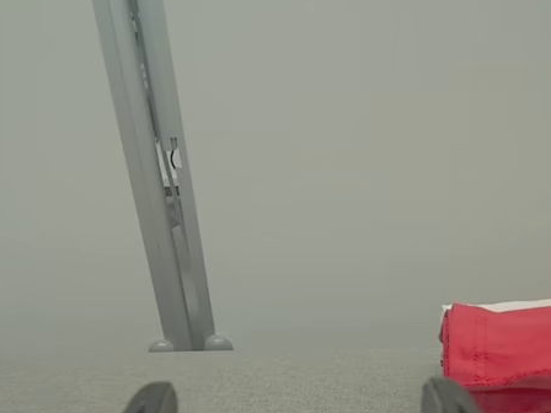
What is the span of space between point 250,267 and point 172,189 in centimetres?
13.5

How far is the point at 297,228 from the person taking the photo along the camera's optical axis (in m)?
0.760

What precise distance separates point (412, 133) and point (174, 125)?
0.912ft

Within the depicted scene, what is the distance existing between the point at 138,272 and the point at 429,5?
46.0 cm

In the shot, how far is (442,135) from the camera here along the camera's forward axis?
704 mm

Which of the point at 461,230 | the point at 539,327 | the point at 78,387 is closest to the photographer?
the point at 539,327

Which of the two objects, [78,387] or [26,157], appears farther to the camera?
[26,157]

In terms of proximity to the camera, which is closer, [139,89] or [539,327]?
[539,327]

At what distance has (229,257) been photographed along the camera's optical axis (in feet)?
2.578

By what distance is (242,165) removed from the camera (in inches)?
29.72

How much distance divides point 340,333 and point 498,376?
52.1 centimetres

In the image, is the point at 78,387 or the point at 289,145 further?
the point at 289,145

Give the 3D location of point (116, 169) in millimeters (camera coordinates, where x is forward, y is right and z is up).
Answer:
(771, -193, 43)

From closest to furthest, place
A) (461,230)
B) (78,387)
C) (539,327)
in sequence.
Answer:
(539,327) < (78,387) < (461,230)

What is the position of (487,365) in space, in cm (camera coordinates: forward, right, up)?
(27.5, 10.0, -7.4)

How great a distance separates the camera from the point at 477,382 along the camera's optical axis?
269mm

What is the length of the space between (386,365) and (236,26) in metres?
0.439

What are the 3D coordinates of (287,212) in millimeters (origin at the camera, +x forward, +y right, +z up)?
(759, 15, -8)

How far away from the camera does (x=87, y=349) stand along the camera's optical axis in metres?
0.841

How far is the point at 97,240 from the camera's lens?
0.796m

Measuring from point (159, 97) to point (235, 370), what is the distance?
40.8cm

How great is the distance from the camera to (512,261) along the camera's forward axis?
2.356 ft

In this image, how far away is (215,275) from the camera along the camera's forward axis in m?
0.795
